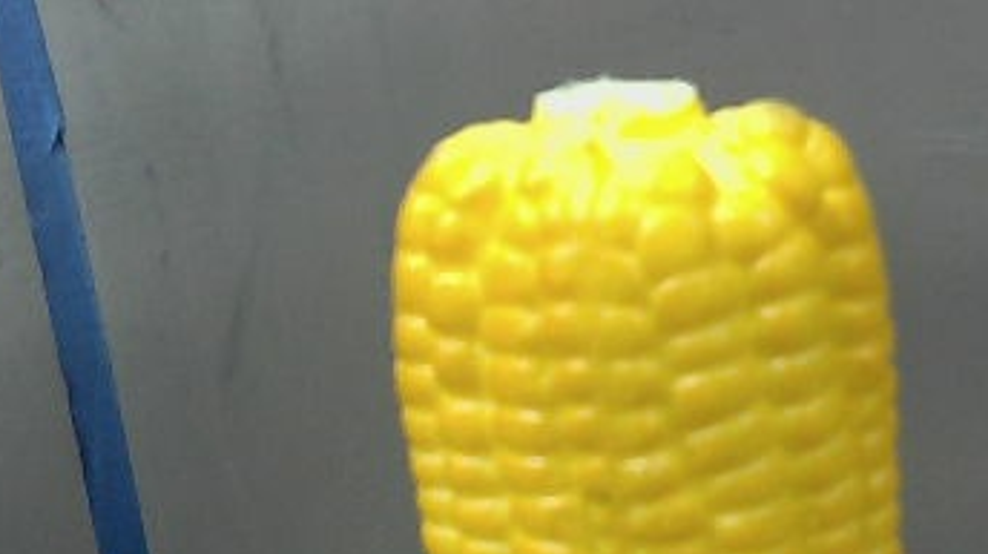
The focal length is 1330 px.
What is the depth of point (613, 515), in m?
0.117
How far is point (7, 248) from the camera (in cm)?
26.6
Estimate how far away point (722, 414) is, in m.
0.115
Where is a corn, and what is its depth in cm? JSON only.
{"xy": [647, 383], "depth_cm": 11.3}
